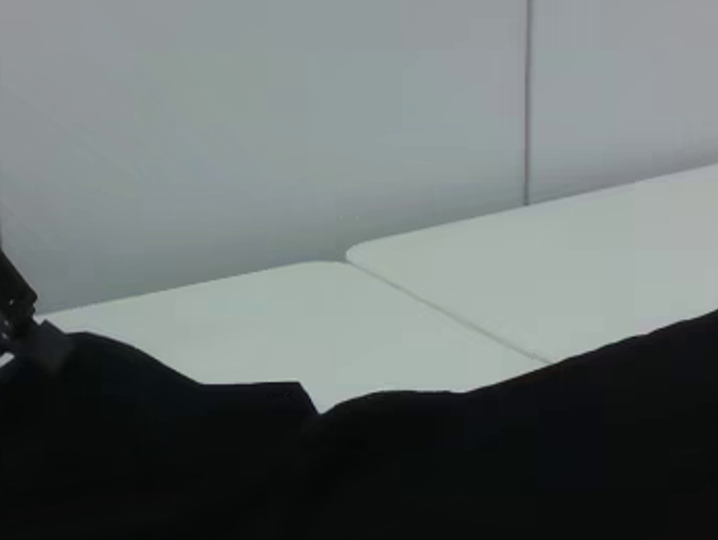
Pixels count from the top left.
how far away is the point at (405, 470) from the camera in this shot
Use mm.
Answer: roughly 540 millimeters
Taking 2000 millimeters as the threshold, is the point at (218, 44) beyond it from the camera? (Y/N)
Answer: N
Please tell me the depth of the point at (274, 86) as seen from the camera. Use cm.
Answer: roughly 84 centimeters
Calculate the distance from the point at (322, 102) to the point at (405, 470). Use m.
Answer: roughly 0.38 meters
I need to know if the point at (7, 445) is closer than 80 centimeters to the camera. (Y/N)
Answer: Y
